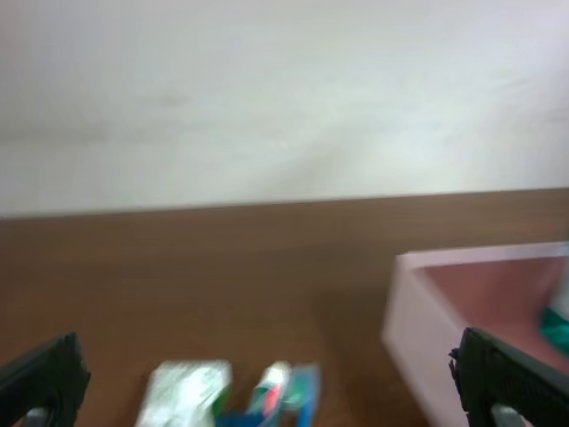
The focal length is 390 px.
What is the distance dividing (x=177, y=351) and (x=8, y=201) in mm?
418

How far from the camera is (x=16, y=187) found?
560 mm

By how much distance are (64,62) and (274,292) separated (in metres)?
0.412

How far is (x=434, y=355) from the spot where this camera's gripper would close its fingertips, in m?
0.232

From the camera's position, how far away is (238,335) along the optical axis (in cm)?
36.6

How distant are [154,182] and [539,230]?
59.5 centimetres

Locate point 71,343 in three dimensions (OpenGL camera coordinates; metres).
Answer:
(-0.050, -0.030, -0.088)

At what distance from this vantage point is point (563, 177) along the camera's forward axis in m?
0.743

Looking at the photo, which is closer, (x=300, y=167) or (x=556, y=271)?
(x=556, y=271)

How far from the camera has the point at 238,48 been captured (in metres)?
0.538

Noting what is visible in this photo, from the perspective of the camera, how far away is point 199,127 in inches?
22.63

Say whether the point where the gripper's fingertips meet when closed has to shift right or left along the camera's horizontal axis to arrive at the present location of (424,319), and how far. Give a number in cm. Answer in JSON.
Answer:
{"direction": "right", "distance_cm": 11.1}

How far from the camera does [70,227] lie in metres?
0.548

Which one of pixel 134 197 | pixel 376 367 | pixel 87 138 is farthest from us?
pixel 134 197

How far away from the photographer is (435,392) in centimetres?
28.7

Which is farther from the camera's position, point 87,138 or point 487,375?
point 87,138

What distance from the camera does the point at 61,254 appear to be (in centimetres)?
48.1

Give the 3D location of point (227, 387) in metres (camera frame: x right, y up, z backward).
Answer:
(-0.047, -0.142, -0.311)

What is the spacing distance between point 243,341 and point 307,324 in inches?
2.63

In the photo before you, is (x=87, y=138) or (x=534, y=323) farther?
(x=87, y=138)

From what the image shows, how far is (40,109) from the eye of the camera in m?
0.521

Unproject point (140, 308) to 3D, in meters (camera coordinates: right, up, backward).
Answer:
(-0.150, -0.099, -0.395)

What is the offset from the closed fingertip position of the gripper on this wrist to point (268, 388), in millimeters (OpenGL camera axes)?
(-8, -97, -191)

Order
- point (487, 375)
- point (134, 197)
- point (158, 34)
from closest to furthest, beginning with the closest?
1. point (487, 375)
2. point (158, 34)
3. point (134, 197)

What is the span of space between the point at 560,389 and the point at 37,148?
0.637 meters

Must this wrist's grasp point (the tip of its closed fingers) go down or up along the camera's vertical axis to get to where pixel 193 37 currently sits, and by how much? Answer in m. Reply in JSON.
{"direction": "up", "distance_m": 0.274}

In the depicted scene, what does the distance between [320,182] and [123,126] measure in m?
0.320
